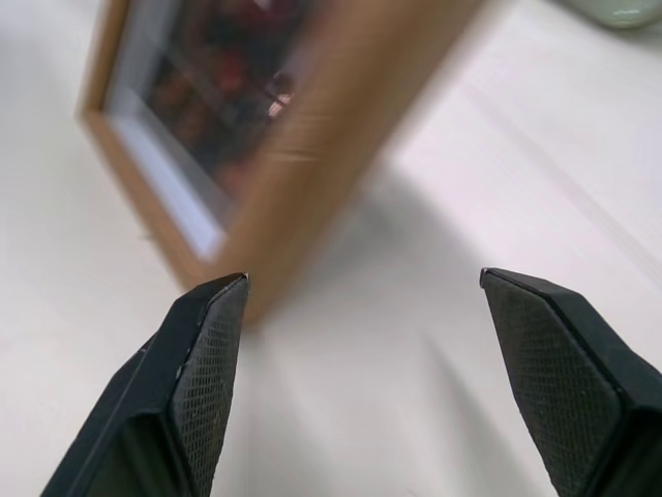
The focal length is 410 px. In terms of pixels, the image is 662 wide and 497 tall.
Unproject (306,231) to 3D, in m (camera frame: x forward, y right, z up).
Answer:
(0.122, -0.006, 0.005)

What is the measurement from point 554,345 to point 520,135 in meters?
0.215

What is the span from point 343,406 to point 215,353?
0.072 metres

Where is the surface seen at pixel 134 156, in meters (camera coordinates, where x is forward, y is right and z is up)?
(0.184, -0.087, 0.041)

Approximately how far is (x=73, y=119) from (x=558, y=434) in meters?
0.214

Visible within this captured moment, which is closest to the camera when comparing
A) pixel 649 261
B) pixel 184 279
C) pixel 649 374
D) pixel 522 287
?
pixel 649 374

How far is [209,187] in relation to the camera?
0.505 ft

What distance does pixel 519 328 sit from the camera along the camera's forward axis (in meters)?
0.085

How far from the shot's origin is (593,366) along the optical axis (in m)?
0.062

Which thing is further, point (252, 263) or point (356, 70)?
point (252, 263)

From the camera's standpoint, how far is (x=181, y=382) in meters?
0.061

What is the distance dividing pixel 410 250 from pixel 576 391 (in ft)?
0.383

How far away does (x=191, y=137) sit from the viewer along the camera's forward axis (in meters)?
0.163

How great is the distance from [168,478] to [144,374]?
1.6 centimetres

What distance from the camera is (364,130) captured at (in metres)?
0.103

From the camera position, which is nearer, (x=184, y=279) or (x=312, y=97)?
(x=312, y=97)

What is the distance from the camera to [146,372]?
62mm

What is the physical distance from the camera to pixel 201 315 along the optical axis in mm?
73

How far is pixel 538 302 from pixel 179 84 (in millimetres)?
156

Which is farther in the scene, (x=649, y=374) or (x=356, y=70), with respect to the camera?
(x=356, y=70)

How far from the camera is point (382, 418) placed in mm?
135

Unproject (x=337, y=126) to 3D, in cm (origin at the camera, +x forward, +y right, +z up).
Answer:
(10.1, 0.3, 3.0)

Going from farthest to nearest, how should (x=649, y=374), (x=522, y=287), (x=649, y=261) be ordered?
(x=649, y=261), (x=522, y=287), (x=649, y=374)
